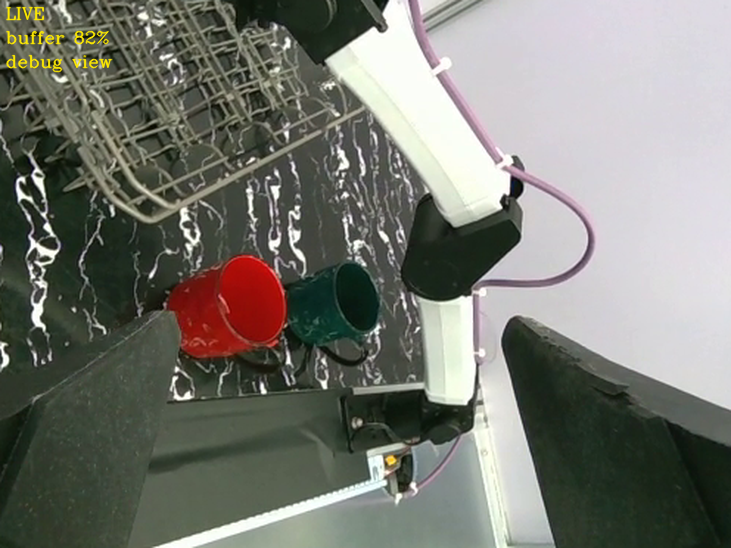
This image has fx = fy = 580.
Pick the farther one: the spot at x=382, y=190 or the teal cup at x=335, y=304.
the spot at x=382, y=190
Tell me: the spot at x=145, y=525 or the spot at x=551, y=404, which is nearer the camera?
the spot at x=551, y=404
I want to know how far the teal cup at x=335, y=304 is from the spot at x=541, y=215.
0.526m
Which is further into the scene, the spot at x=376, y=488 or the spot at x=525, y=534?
the spot at x=525, y=534
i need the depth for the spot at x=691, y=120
0.901m
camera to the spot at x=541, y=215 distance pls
1.019m
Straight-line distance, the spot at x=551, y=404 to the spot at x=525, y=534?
0.974m
